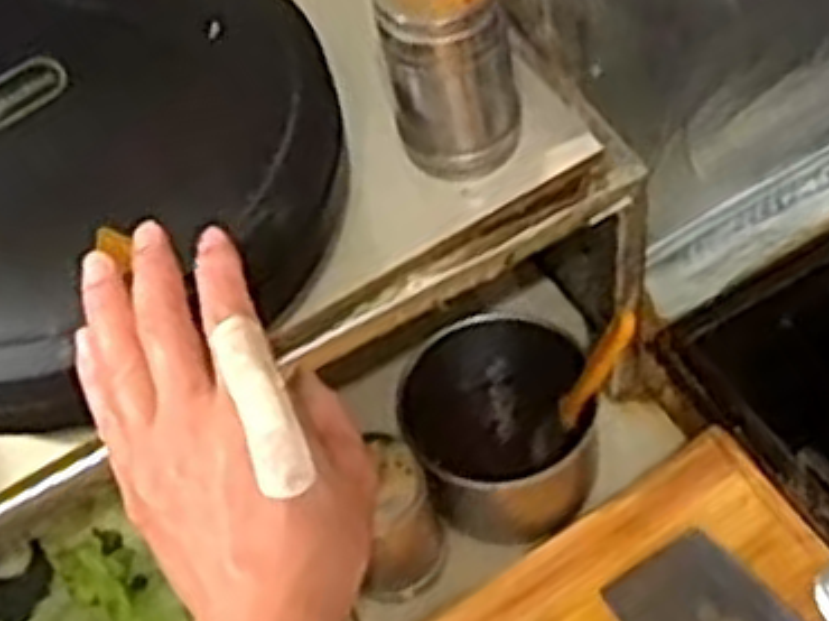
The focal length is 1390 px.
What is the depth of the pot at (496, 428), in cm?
90.4
